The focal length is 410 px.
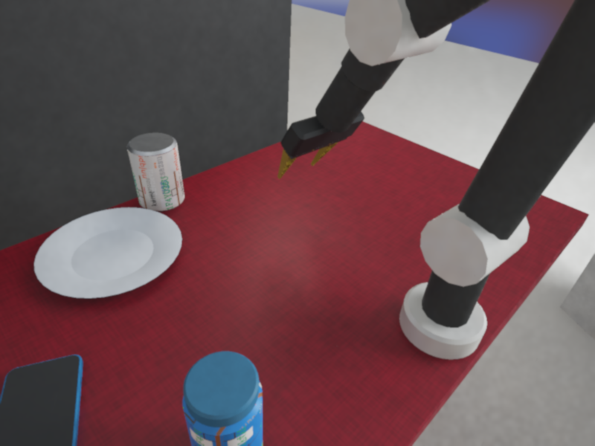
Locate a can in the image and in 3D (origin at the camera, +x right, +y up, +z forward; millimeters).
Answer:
(156,171), at (-216, 79, 633)

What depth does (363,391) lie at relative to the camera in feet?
1.456

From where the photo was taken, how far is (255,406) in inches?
12.33

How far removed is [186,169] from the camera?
1.050 metres

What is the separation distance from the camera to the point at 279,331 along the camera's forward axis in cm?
50.1

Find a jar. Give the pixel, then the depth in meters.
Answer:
(223,401), 0.297 meters

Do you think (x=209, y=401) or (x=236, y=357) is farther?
(x=236, y=357)

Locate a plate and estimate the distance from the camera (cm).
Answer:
[108,253], 59.1 cm

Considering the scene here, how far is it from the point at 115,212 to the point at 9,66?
31.6 centimetres

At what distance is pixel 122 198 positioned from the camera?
3.145ft

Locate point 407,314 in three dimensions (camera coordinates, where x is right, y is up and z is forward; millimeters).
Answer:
(131, -109, 490)

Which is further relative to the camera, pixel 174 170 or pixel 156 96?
pixel 156 96

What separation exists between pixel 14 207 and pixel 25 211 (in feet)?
0.073

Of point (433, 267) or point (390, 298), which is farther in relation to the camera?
point (390, 298)

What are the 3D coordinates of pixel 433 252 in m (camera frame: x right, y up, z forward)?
(0.140, -0.030, 0.425)

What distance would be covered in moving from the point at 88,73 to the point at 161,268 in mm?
463

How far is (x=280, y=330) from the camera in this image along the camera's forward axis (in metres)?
0.503

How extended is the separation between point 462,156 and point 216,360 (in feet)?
7.702

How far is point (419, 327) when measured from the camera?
1.557 feet

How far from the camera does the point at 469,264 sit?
0.396 meters
